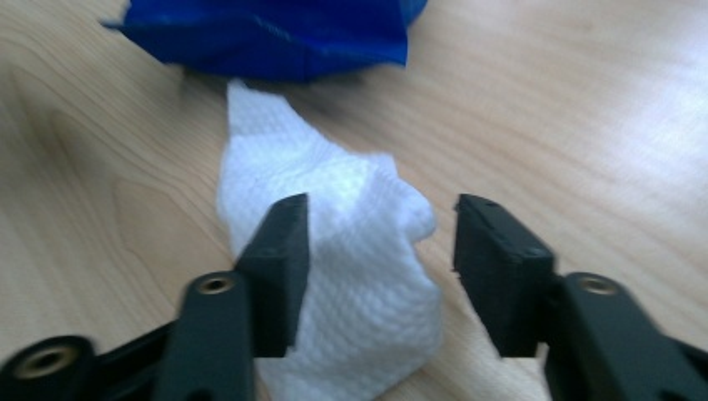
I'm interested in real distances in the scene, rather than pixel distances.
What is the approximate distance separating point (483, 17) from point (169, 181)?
18.2cm

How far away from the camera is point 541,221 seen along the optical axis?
0.130 metres

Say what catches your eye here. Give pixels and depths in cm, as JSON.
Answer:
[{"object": "crumpled white wipe", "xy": [343, 251], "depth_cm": 9.5}, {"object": "blue wipes pack", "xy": [268, 32], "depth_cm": 13.1}]

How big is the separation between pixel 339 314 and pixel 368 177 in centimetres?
4.0

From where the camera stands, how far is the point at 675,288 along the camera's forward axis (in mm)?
116

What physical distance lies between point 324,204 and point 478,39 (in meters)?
0.143

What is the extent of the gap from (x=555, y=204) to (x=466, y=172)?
34mm

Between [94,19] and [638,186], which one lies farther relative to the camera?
[94,19]

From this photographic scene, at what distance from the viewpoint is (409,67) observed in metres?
0.178

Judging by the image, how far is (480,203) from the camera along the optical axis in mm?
89

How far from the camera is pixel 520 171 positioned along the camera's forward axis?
0.142 metres

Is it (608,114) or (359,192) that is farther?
(608,114)

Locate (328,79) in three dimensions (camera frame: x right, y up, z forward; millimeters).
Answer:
(-12, 58, 175)

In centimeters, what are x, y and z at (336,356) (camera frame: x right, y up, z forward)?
(-0.4, -3.7, 8.7)

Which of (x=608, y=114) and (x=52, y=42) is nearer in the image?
(x=608, y=114)

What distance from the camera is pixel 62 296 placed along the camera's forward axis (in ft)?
0.390

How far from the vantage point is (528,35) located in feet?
0.625

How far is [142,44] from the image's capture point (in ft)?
0.475
